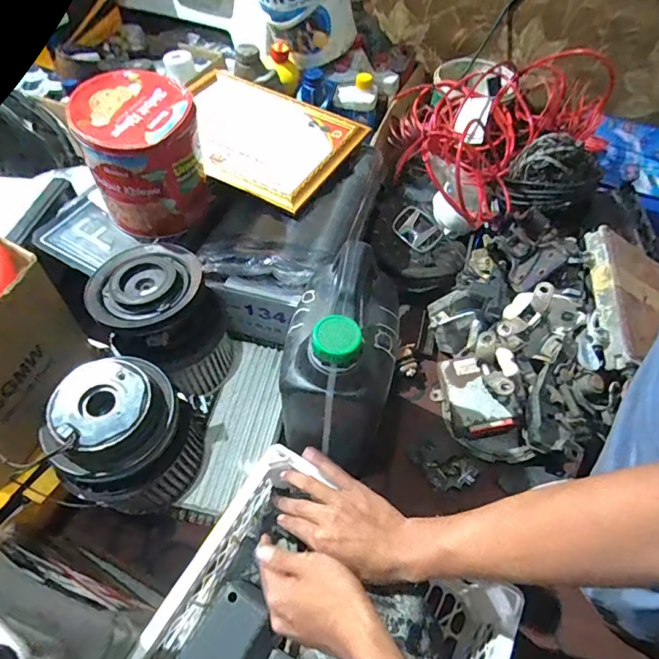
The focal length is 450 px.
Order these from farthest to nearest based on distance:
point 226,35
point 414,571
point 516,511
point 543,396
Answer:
point 226,35, point 543,396, point 414,571, point 516,511

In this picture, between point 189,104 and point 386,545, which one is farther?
point 189,104

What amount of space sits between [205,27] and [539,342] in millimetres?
998

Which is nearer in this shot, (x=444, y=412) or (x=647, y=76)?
(x=444, y=412)

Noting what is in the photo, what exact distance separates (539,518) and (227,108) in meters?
0.77

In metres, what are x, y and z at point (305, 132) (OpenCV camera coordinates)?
(-0.041, -0.338, 0.766)

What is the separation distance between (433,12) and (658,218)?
62.1cm

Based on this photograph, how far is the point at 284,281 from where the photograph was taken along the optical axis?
635mm

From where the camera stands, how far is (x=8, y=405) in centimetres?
50.1

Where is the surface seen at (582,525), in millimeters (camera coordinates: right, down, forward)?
(195, 151, 345)

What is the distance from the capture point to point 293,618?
1.322ft

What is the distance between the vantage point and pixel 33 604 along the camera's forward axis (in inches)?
13.59

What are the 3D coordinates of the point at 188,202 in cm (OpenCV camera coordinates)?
(-19.5, -17.5, 61.7)

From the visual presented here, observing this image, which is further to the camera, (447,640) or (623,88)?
(623,88)

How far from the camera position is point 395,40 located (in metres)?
1.02

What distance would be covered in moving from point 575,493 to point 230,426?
1.452 feet

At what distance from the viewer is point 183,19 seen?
1031mm

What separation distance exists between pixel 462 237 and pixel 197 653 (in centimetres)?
76.7

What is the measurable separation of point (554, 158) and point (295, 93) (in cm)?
51.3

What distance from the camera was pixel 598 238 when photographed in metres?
0.70

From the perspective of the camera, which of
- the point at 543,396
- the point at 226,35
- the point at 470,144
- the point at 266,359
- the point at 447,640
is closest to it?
the point at 447,640

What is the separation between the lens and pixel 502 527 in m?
0.39

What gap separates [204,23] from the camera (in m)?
1.02
